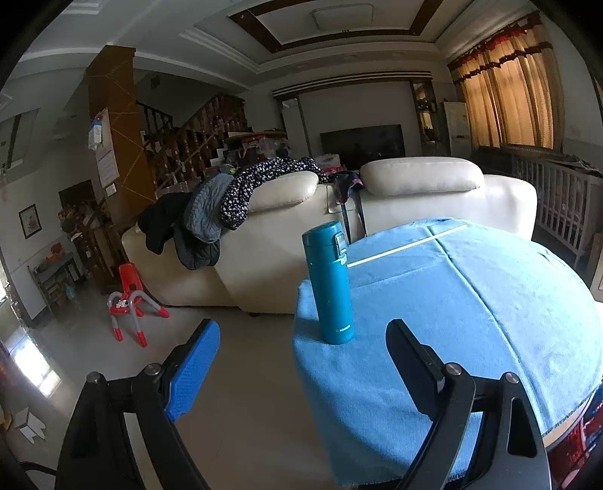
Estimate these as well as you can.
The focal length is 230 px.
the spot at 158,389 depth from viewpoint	0.06 m
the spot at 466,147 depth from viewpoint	3.32 m
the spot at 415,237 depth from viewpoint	0.74 m
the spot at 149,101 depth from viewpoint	3.52 m
